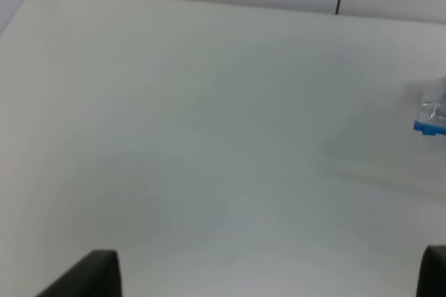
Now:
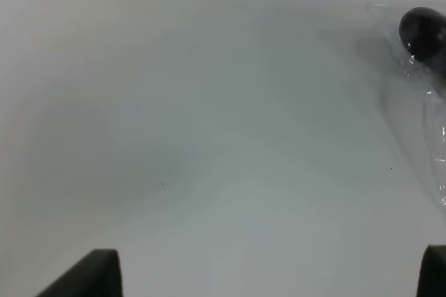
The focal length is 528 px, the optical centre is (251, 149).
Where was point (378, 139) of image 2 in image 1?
[429, 234]
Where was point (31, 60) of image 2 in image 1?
[128, 145]
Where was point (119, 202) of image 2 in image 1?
[196, 275]
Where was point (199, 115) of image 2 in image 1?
[267, 201]
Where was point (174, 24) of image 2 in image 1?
[248, 119]
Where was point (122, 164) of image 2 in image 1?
[200, 240]
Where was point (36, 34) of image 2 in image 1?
[132, 123]
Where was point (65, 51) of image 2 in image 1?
[156, 139]
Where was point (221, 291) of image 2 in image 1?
out of view
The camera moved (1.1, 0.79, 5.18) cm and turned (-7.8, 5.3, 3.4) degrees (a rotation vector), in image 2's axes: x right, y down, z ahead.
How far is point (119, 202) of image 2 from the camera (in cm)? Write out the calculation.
Same point in image 1: (196, 275)
Lens distortion: small
With the camera's turn undone = (196, 275) rotated by (7.8, -5.3, -3.4) degrees = (153, 207)
Shift in x = 153 − 119 = 34 px
Pixels from centre = 153 − 251 = -98 px
Depth = (focal length × move right − pixels from centre × move ahead) ÷ shift = (528 × 1.1 − (-98) × 5.18) ÷ 34 = (580.8 − (-507.64)) ÷ 34 = 1088.44 ÷ 34 = 32.0 cm
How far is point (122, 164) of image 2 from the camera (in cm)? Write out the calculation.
Same point in image 1: (200, 240)
Lens distortion: small
With the camera's turn undone = (200, 240) rotated by (7.8, -5.3, -3.4) degrees = (155, 172)
Shift in x = 155 − 122 = 33 px
Pixels from centre = 155 − 251 = -96 px
Depth = (focal length × move right − pixels from centre × move ahead) ÷ shift = (528 × 1.1 − (-96) × 5.18) ÷ 33 = (580.8 − (-497.28)) ÷ 33 = 1078.08 ÷ 33 = 32.7 cm
